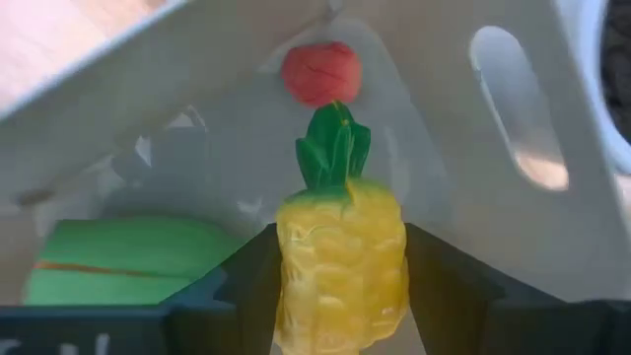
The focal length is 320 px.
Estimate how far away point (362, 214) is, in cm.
8.7
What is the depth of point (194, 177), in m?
0.150
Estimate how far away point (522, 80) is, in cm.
15.8
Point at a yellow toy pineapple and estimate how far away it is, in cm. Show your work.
Pixel: (342, 305)
Edge pixels: (277, 228), (404, 228)
Size in the image = 404 - 277 = 127 px
Real size ≈ 3.6 cm
Depth = focal length × real size / size in the image = 320 × 3.6 / 127 = 9.1 cm
